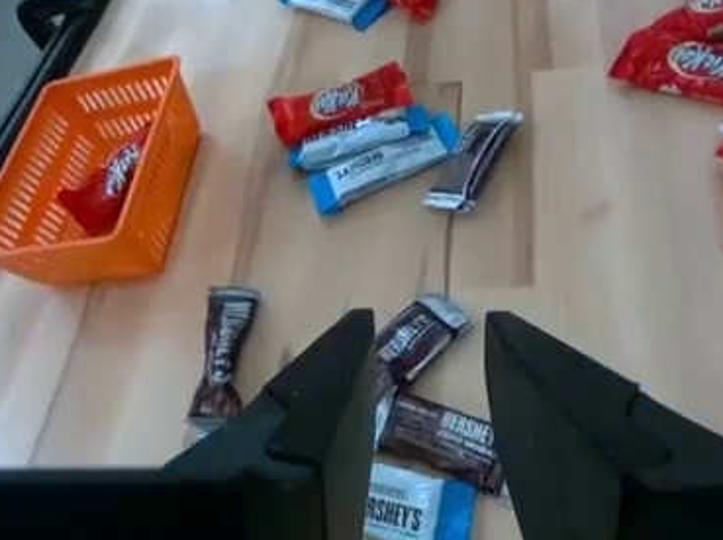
* **the dark brown candy bar at pixel x=439, y=437 offset left or right of the fingertips:** right 1.8 centimetres
* **vertical end effector jog to the dark brown candy bar at pixel x=439, y=437 in wrist frame:** down 12.6 centimetres
* **forward distance from fingertips along the tool axis to the dark brown candy bar at pixel x=439, y=437:** 13.3 centimetres
